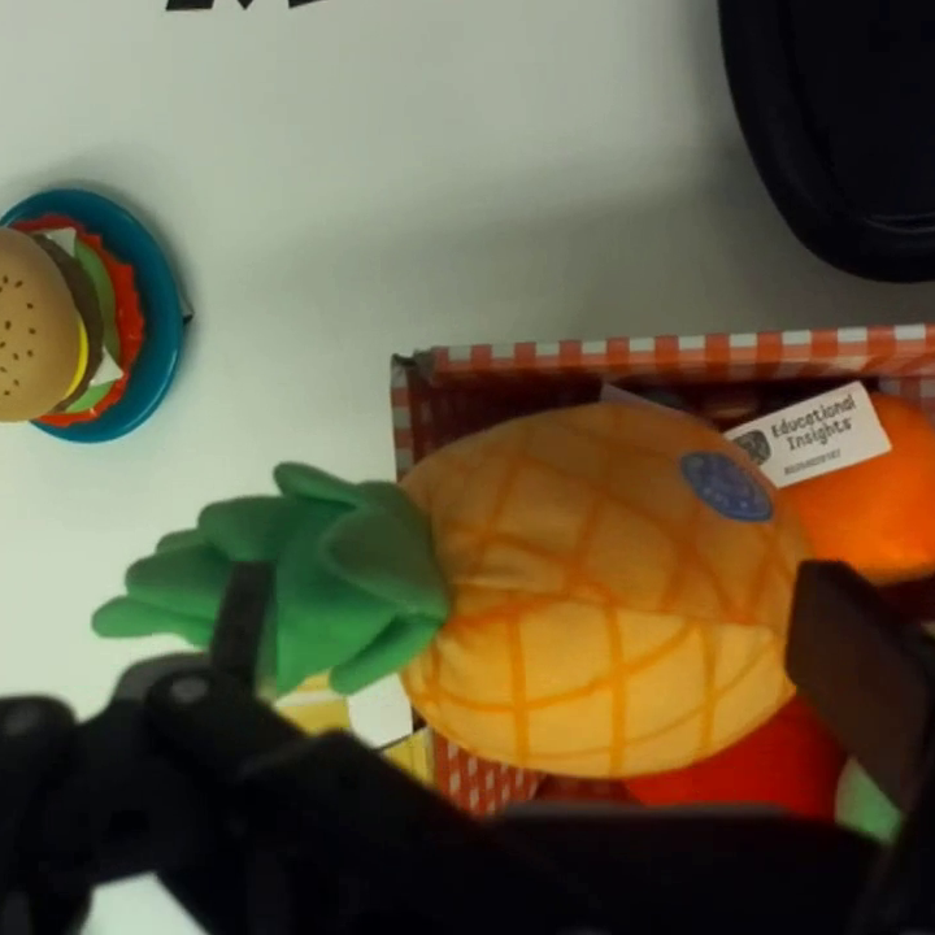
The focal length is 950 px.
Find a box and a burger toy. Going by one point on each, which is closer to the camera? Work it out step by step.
Box: at (469, 391), depth ≈ 26.3 cm
Burger toy: at (47, 303), depth ≈ 31.7 cm
Comparison: 26.3 < 31.7
Closer: box
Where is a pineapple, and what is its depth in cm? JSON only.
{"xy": [561, 575], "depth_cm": 18.7}
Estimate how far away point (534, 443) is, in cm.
20.9
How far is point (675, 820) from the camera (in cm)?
9.6
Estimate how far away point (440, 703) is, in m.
0.20
